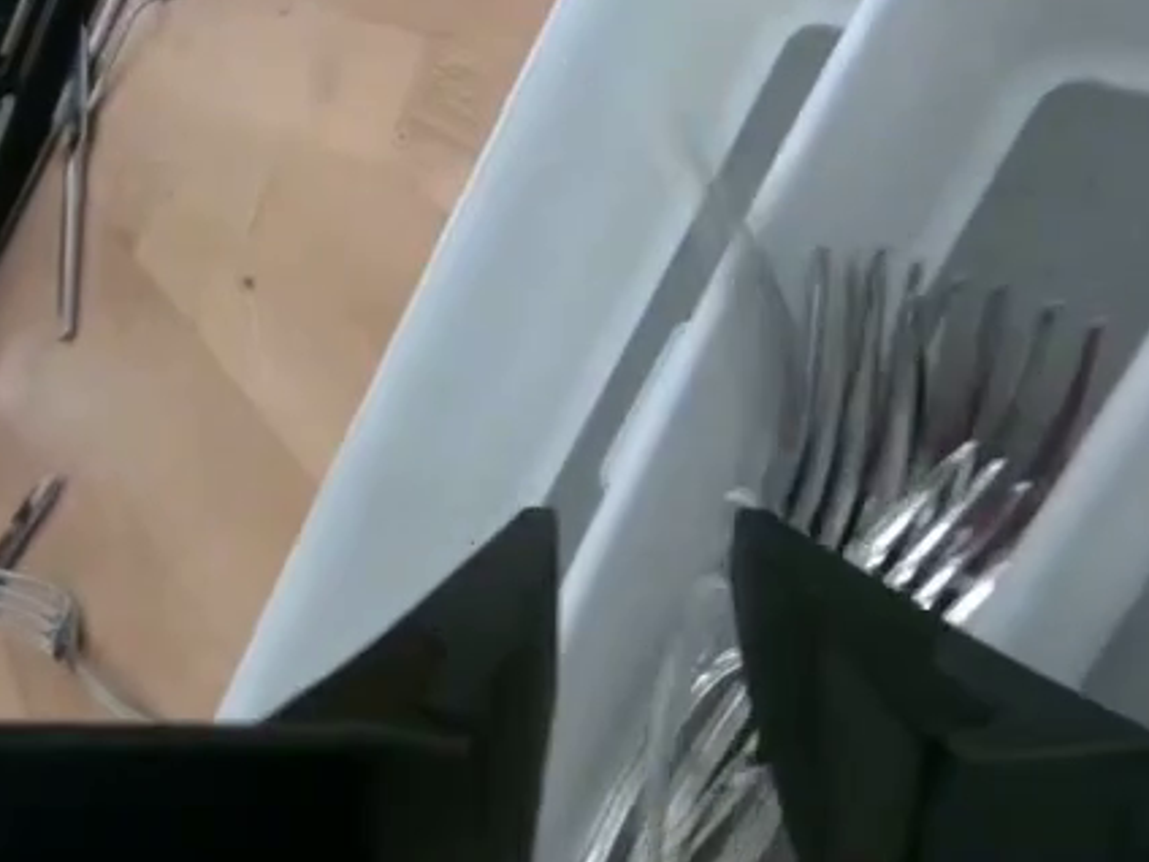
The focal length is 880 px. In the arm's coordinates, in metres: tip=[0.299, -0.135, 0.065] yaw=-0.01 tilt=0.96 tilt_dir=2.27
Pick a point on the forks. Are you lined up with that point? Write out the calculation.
Forks: at (914, 413)
Going straight down, the gripper lands at: (854, 571)
Error right in the picture ≈ 0.014 m
Error up in the picture ≈ 0.026 m
Picture right, in the arm's axes = (cos(yaw), sin(yaw)) = (cos(-0.01), sin(-0.01)) = (1.000, -0.010)
Picture up, in the arm's axes = (-sin(yaw), cos(yaw)) = (0.010, 1.000)
Move = error right · picture right + error up · picture up = 0.014 · (1.000, -0.010) + 0.026 · (0.010, 1.000) = (0.014, 0.026) m
Goal = tip + move = (0.299, -0.135) + (0.014, 0.026) = (0.313, -0.109) m
Length of the move = √(0.014² + 0.026²) = 0.030 m
Lined up (within 0.02 m)? 0.030 ≥ 0.02, so no
